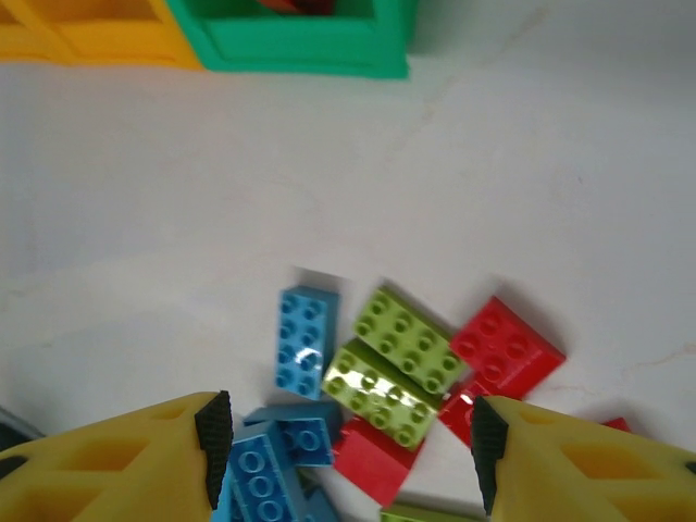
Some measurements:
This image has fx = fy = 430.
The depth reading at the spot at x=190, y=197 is 12 inches.
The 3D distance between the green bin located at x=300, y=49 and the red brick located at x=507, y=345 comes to 7 inches.
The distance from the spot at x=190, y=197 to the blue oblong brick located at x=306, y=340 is 5 inches.
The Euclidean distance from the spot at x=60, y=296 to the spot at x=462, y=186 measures 14 inches.
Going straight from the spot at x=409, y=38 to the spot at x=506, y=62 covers 2 inches.
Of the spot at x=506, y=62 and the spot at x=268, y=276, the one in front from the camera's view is the spot at x=506, y=62.
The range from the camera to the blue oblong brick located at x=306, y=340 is 10 inches.
